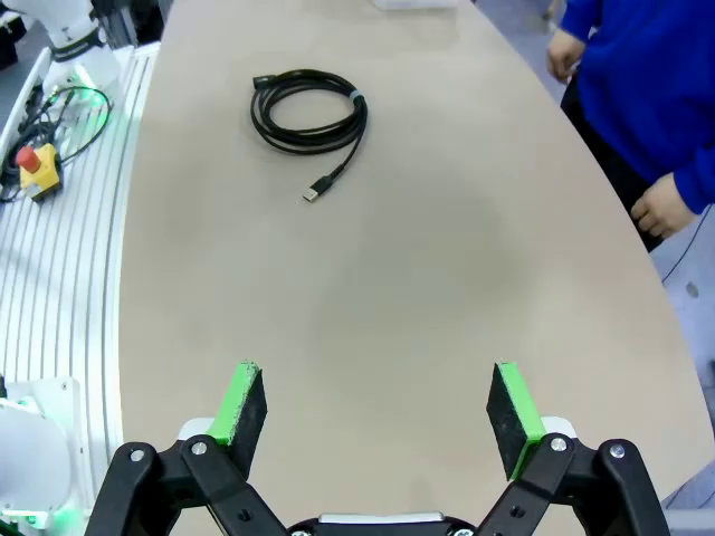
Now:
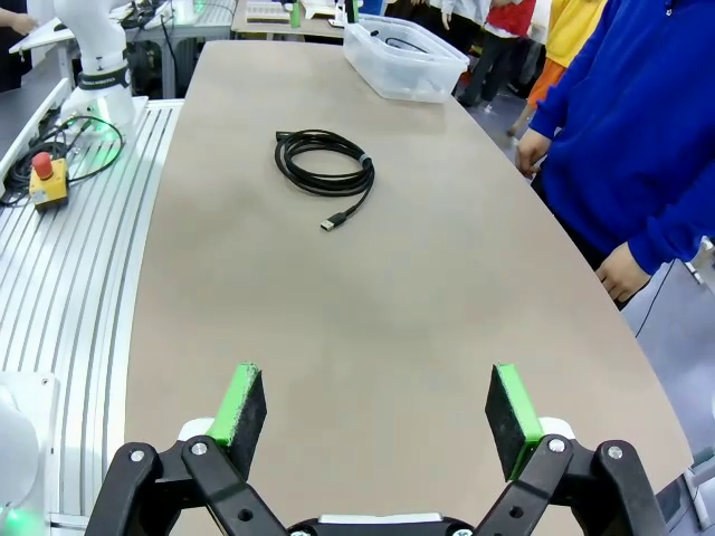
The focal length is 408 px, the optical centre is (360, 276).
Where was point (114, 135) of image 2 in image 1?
[101, 98]
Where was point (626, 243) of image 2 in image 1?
[671, 175]
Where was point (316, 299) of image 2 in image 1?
[298, 293]
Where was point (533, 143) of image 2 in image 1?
[565, 47]
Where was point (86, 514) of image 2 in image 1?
hidden
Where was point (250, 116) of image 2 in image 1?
[227, 61]
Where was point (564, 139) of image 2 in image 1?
[599, 44]
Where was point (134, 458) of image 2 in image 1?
on the gripper
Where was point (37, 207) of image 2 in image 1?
[34, 198]
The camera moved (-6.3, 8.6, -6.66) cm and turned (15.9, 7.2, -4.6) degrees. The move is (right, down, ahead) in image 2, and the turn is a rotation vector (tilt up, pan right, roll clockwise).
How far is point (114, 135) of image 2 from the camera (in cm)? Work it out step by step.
In image 1: (101, 98)
Lens distortion: too large to triangulate
Estimated depth ≈ 77.6 cm
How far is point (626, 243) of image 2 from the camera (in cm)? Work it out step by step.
In image 1: (671, 175)
Lens distortion: too large to triangulate
Estimated depth ≈ 64.0 cm
